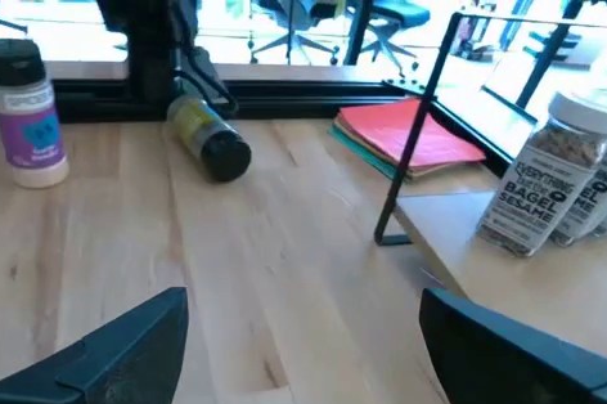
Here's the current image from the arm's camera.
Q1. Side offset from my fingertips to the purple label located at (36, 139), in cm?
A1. Roughly 19.6 cm to the left for the purple label located at (36, 139).

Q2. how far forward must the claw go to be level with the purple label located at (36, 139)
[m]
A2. I'd say 0.239 m.

